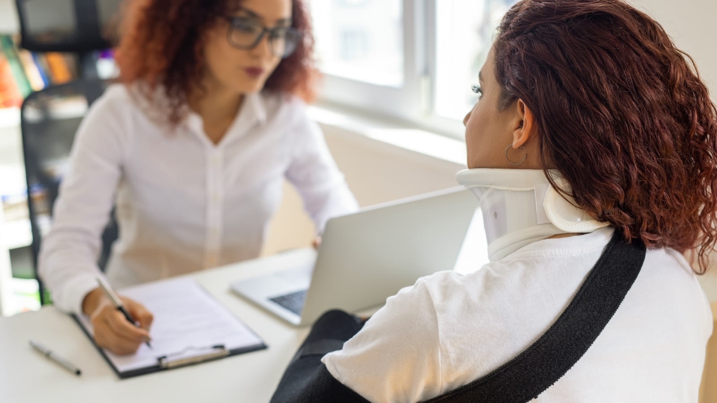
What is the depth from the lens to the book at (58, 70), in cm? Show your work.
Opposite edges: (54, 52), (62, 83)
Physical size across the line of sight ≈ 13.5 cm
Size in the image = √((62 - 54)² + (83 - 52)²) = 32 px
Focal length ≈ 720 px
Distance from the camera = focal length · physical size / size in the image = 720 · 13.5 / 32 = 303.8 cm
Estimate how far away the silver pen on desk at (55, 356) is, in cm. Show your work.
Opposite edges: (28, 341), (81, 373)
Physical size across the line of sight ≈ 10.3 cm
Size in the image = √((81 - 28)² + (373 - 341)²) = 62 px
Distance from the camera = focal length · physical size / size in the image = 720 · 10.3 / 62 = 119.6 cm
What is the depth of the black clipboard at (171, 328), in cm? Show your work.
Opposite edges: (95, 348), (239, 318)
Physical size across the line of sight ≈ 24.4 cm
Size in the image = √((239 - 95)² + (348 - 318)²) = 147 px
Distance from the camera = focal length · physical size / size in the image = 720 · 24.4 / 147 = 119.5 cm
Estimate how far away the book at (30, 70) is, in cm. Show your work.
Opposite edges: (23, 49), (40, 90)
Physical size across the line of sight ≈ 18.1 cm
Size in the image = √((40 - 23)² + (90 - 49)²) = 44 px
Distance from the camera = focal length · physical size / size in the image = 720 · 18.1 / 44 = 296.2 cm
